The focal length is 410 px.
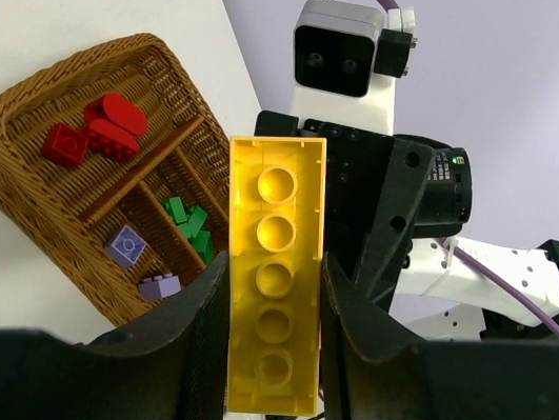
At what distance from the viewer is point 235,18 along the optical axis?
0.897m

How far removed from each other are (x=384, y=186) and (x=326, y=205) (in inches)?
1.36

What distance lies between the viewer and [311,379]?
139 millimetres

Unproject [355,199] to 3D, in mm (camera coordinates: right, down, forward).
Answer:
(39, -5, 213)

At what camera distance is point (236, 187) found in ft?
0.447

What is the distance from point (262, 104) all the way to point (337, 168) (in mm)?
733

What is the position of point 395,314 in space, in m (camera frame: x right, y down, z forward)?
(0.254, 0.229, 0.893)

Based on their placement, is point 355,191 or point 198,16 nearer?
point 355,191

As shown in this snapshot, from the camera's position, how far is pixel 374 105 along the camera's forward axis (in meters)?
0.220

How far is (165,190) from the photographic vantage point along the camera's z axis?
0.545 metres

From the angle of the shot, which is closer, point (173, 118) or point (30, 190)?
point (30, 190)

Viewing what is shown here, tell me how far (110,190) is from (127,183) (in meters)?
0.032

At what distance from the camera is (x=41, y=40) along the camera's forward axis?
457 millimetres

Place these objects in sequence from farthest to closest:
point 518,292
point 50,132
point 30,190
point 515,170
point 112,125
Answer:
point 515,170, point 112,125, point 50,132, point 518,292, point 30,190

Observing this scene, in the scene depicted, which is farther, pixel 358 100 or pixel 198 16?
pixel 198 16

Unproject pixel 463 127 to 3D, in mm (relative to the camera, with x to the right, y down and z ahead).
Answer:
(341, -152, 748)

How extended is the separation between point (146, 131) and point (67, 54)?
0.402ft

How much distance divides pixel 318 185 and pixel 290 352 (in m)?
0.057

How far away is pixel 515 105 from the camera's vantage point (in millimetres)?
704

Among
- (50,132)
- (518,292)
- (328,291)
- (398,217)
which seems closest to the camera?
(328,291)

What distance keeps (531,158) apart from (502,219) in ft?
0.396

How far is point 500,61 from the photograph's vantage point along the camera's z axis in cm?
70.1

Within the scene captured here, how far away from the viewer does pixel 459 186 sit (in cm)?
27.5
